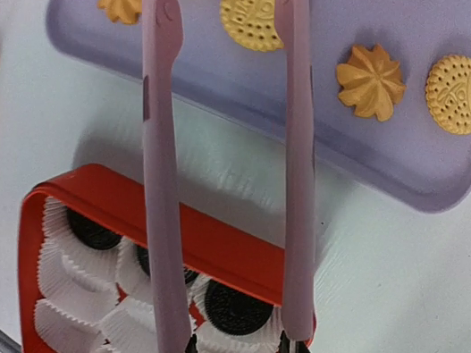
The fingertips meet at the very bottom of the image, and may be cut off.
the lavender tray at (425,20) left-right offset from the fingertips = right: 5 in
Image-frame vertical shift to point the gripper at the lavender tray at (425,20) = up
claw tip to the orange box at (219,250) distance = 3 in
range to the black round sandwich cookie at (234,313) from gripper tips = 4 in
